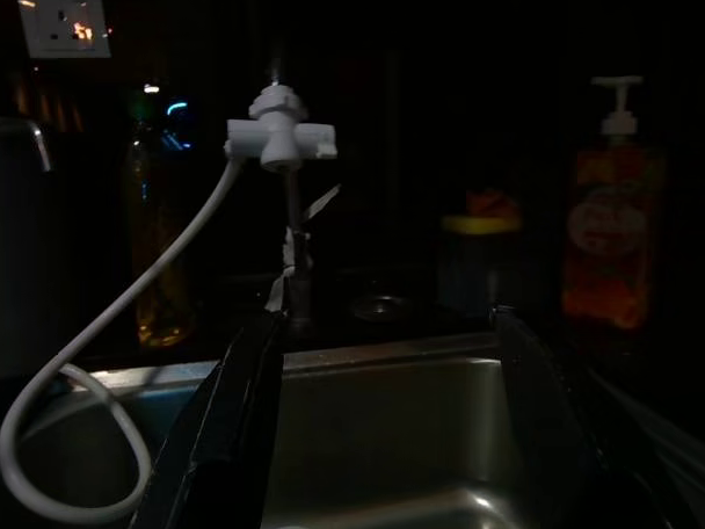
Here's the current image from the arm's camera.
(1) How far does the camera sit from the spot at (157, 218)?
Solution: The depth is 0.478 meters.
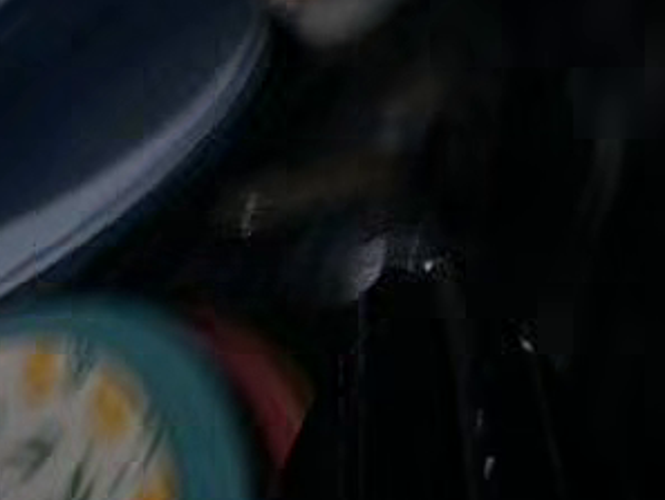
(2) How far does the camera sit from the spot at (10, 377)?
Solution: The depth is 0.245 meters.
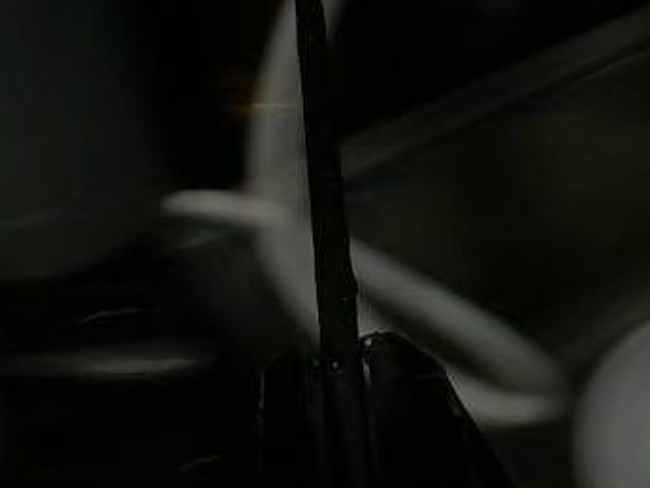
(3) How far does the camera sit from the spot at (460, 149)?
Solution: The depth is 0.404 meters.
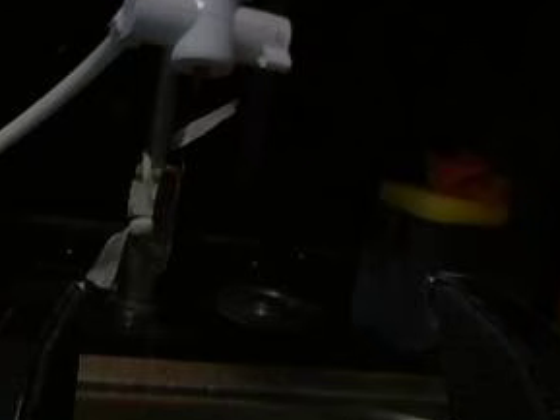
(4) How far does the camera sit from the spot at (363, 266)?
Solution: The depth is 0.628 meters.
